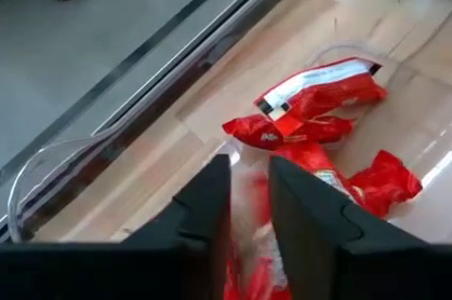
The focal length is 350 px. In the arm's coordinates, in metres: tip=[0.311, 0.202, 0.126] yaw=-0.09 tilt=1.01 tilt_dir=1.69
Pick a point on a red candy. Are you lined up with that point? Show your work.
Red candy: at (261, 278)
Spot straight below the gripper: (301, 261)
Error right in the picture ≈ -0.020 m
Error up in the picture ≈ -0.013 m
Picture right, in the arm's axes = (cos(yaw), sin(yaw)) = (cos(-0.09), sin(-0.09)) = (0.996, -0.090)
Picture up, in the arm's axes = (-sin(yaw), cos(yaw)) = (0.090, 0.996)
Move = error right × picture right + error up × picture up = -0.020 × (0.996, -0.090) + (-0.013) × (0.090, 0.996) = (-0.021, -0.011) m
Goal = tip + move = (0.311, 0.202) + (-0.021, -0.011) = (0.290, 0.191) m
Length of the move = √((-0.021)² + (-0.011)²) = 0.024 m
Lined up (within 0.02 m)? 0.024 ≥ 0.02, so no
